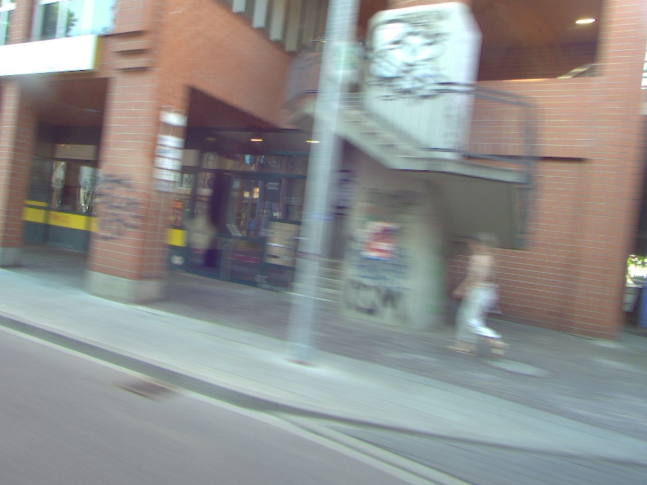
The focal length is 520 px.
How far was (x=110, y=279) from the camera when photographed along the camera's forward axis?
817cm

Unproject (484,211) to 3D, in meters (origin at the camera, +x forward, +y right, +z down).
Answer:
(8.79, 2.56, -0.47)

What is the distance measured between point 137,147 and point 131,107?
0.65 metres

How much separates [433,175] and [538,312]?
5.45m

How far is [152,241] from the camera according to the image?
8.10 m

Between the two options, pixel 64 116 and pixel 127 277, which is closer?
pixel 127 277

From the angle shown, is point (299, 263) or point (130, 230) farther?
point (299, 263)

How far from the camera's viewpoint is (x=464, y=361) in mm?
7379

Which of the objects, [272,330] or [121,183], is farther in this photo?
[121,183]

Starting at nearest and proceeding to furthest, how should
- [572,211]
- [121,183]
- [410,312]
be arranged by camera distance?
[121,183] → [410,312] → [572,211]

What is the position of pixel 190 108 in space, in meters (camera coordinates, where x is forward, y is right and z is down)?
(10.49, -2.73, -2.65)

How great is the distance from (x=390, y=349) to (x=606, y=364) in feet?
12.8

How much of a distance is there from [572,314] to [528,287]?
37.7 inches

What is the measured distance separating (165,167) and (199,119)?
3582mm

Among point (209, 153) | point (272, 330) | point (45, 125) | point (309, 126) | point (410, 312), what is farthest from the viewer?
point (45, 125)

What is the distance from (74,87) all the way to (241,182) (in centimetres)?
423

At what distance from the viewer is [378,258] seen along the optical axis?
917cm

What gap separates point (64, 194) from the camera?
18560 mm

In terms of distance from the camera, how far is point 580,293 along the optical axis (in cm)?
1145

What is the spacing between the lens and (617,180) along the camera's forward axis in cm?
1129

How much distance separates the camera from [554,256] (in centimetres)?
1178

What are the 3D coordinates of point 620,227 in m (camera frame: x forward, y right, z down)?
(11.33, 5.90, -0.29)

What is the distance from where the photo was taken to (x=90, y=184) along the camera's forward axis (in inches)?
643
